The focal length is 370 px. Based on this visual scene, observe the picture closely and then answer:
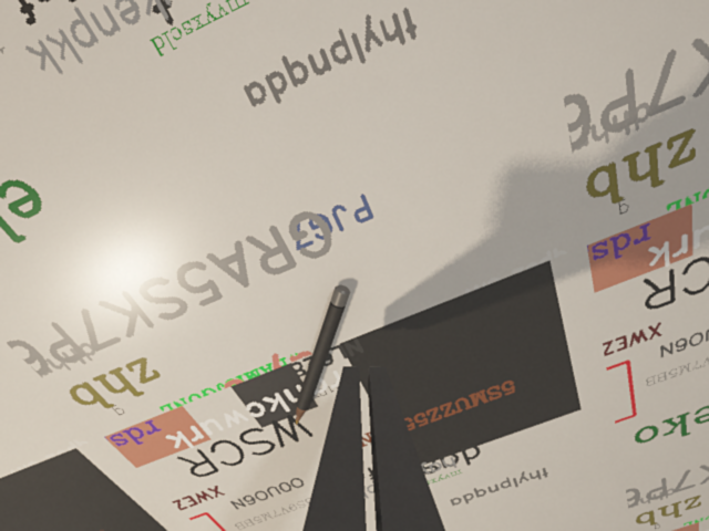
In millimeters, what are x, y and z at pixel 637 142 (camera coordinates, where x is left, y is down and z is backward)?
(-121, -53, -157)

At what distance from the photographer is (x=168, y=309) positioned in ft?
0.569

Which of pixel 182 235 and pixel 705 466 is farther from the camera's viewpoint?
pixel 705 466

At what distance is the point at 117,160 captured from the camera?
0.476 ft

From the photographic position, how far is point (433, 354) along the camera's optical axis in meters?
0.196

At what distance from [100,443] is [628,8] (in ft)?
1.044

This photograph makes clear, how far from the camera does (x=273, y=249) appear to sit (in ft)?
0.541

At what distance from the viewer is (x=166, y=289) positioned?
16.9 cm

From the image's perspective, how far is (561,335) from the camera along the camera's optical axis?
197 mm

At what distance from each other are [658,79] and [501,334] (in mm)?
128

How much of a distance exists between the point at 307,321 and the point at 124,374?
3.84 inches

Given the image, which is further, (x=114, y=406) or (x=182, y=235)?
(x=114, y=406)

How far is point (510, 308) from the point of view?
187 mm

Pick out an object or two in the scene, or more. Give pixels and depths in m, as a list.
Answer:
- pen (321, 349): 0.180 m

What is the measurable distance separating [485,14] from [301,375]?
179 millimetres

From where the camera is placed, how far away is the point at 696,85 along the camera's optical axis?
14.9 centimetres

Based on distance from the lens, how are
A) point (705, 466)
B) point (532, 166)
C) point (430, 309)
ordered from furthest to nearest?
point (705, 466)
point (430, 309)
point (532, 166)

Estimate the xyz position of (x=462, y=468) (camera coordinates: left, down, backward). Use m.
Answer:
(-0.069, 0.130, -0.235)
